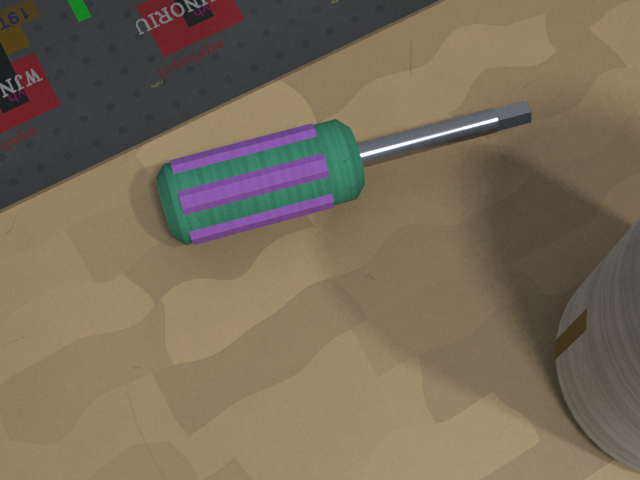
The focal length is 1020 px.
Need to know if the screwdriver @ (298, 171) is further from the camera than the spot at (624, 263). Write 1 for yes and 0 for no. 1
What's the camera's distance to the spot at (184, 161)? approximately 26.9 cm
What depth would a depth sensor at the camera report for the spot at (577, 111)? approximately 29.9 cm
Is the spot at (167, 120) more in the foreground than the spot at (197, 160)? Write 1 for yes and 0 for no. 0
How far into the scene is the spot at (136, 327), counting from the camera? approximately 27.8 cm
